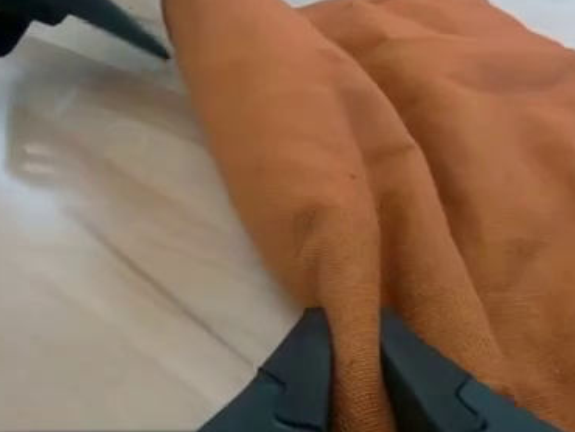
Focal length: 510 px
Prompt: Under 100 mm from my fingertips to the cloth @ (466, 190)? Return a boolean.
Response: True

